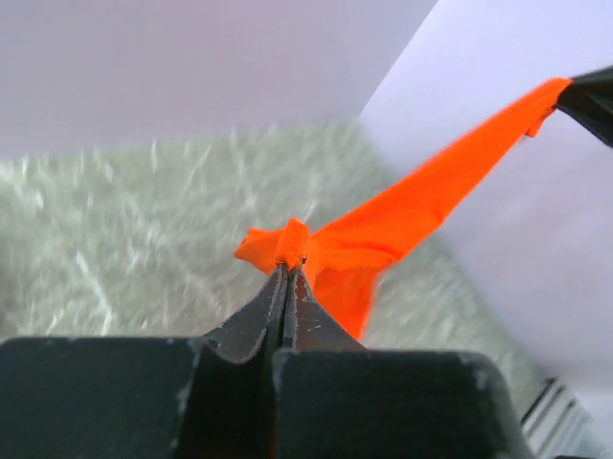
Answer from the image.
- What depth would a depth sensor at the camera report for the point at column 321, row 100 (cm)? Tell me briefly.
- It's 79.4 centimetres away.
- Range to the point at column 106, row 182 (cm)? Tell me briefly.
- Somewhere near 55.3 centimetres.
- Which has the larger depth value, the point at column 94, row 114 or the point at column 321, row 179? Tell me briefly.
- My answer is the point at column 321, row 179.
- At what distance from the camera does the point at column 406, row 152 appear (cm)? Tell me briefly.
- 84.9 centimetres.
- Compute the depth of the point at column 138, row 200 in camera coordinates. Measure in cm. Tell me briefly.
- About 55.9 centimetres.
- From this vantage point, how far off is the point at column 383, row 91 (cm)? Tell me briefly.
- About 85.3 centimetres.
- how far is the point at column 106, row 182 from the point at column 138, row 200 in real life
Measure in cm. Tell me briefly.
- My estimate is 5.3 centimetres.
